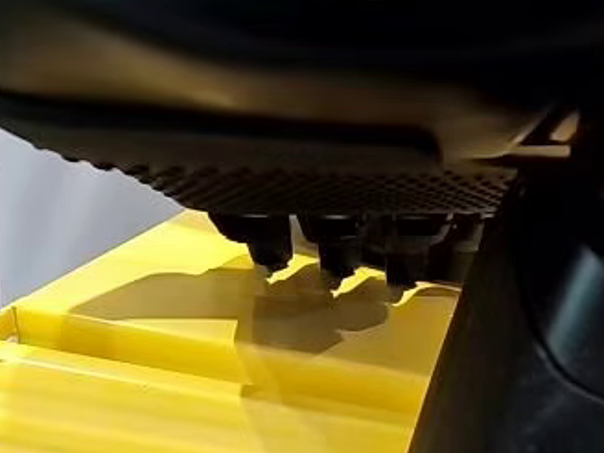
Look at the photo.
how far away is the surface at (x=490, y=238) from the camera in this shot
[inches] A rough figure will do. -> 3 inches
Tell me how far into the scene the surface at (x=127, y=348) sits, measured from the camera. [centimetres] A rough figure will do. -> 13 centimetres
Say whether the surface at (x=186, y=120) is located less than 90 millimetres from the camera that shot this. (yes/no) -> Yes
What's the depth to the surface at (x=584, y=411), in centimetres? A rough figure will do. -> 5 centimetres
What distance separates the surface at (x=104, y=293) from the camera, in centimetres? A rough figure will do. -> 14 centimetres
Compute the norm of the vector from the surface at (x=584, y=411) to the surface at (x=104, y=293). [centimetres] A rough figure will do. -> 12 centimetres
